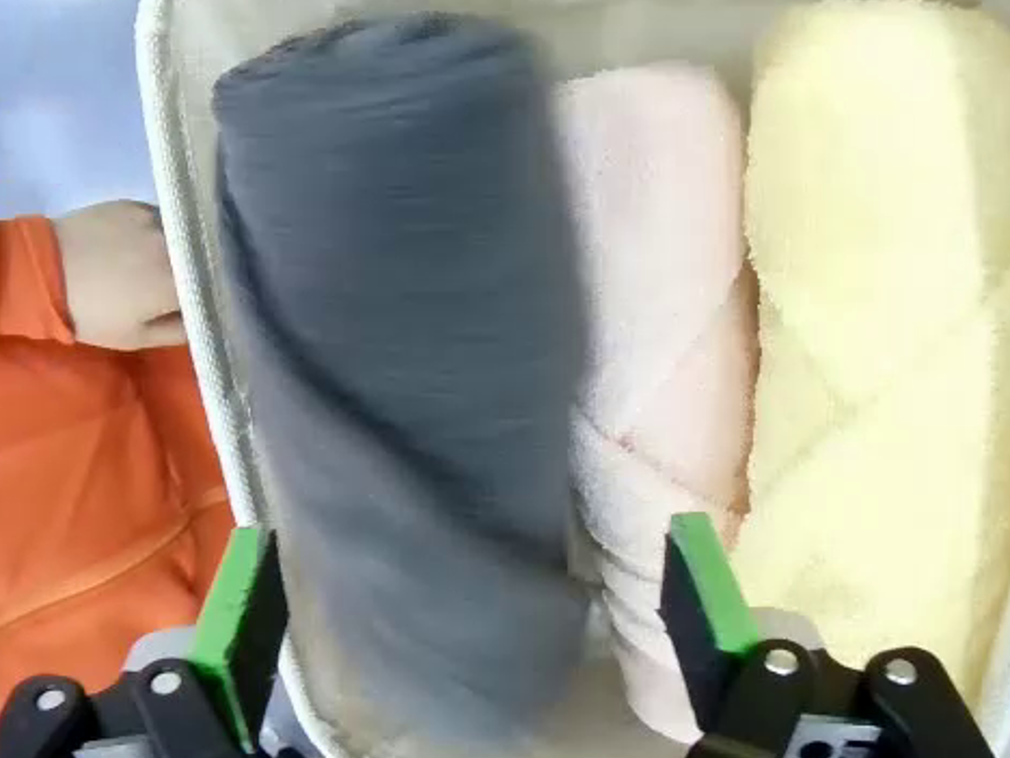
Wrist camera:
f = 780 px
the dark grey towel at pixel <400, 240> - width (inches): 3.6
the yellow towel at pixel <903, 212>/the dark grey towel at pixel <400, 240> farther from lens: dark grey towel
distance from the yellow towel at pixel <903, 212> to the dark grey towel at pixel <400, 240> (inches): 4.6
